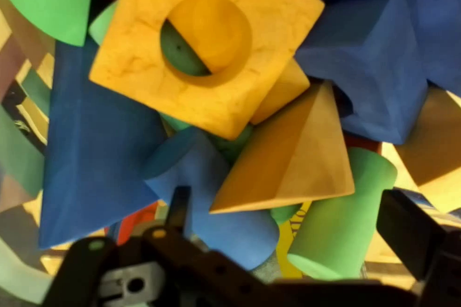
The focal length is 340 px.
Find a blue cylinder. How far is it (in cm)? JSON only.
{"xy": [187, 163], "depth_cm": 15.9}
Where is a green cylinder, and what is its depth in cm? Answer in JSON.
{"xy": [332, 240], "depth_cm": 18.0}
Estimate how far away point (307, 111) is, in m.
0.17
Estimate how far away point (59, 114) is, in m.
0.17
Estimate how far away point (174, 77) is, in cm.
15.2
